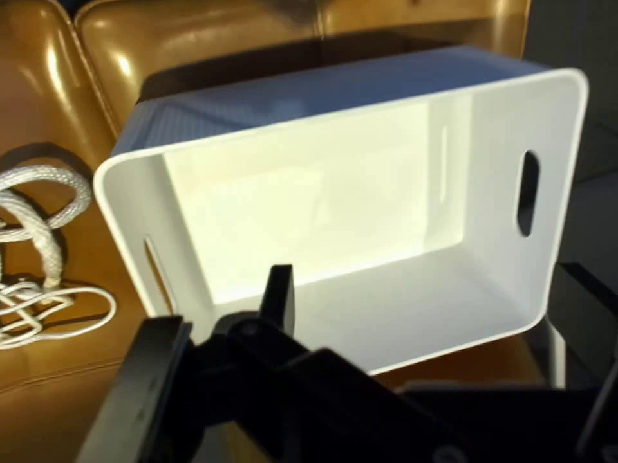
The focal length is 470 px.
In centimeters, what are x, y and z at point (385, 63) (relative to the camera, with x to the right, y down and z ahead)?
(7.4, -16.1, 44.9)

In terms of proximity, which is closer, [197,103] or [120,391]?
[120,391]

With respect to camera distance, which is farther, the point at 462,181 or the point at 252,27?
the point at 462,181

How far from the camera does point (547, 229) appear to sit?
1.434ft

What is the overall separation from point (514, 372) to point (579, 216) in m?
0.63

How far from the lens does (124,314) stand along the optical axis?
0.58 metres

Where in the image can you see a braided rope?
(49,251)

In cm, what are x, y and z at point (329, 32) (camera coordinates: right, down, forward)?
(2.0, -19.6, 46.4)

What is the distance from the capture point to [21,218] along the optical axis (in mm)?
490

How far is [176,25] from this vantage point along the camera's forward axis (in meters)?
0.44

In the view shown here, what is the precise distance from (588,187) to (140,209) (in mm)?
969

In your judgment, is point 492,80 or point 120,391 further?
point 492,80

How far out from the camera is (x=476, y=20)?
0.48 meters

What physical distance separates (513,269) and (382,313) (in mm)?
155

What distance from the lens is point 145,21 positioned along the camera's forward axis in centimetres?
43.6

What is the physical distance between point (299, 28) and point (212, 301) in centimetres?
32.7

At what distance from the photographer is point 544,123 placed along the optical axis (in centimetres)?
41.3

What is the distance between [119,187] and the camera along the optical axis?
0.36m
